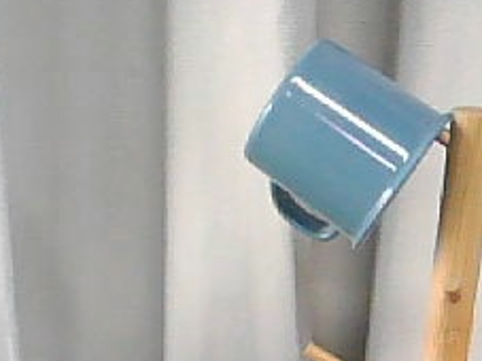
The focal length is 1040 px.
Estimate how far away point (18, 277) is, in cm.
65.6
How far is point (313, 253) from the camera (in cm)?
66.5
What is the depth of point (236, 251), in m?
0.652
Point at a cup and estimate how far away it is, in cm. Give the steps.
Position in the image: (342, 136)
Edges: (271, 101), (397, 190)
Span in pixels = √((397 - 271)² + (190 - 101)²) = 154 px
Physical span ≈ 6.8 cm
Depth = focal length × physical span / span in pixels = 1040 × 6.8 / 154 = 45.9 cm
